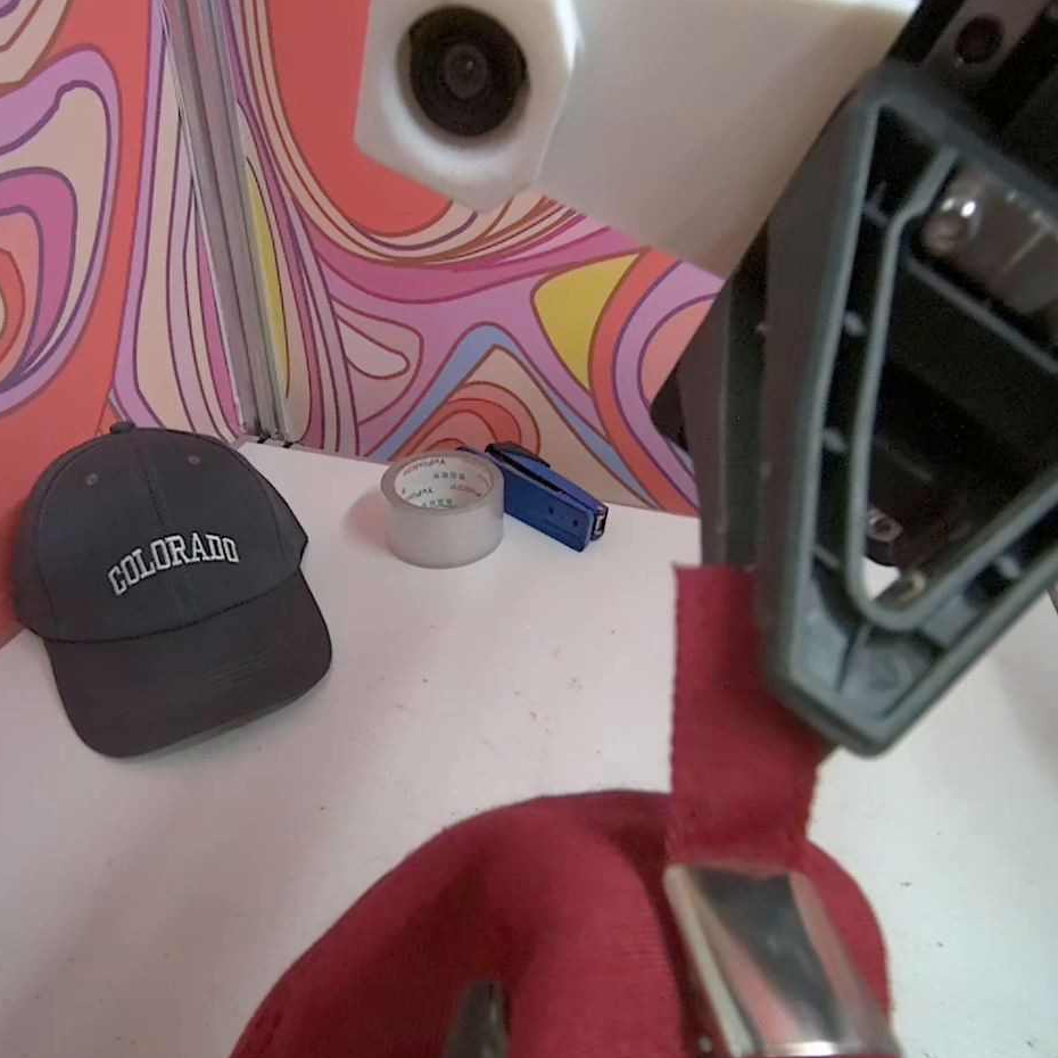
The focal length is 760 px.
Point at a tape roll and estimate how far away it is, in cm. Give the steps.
Location: (444, 490)
Endpoints: (388, 511), (503, 506)
Size in pixels = √((503 − 388)² + (511 − 506)²) = 115 px
Actual size ≈ 8.8 cm
Depth = focal length × actual size ÷ size in pixels = 760 × 8.8 ÷ 115 = 58.2 cm
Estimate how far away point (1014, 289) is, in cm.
11.1
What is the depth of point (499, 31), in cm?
13.2
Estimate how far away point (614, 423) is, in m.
0.71
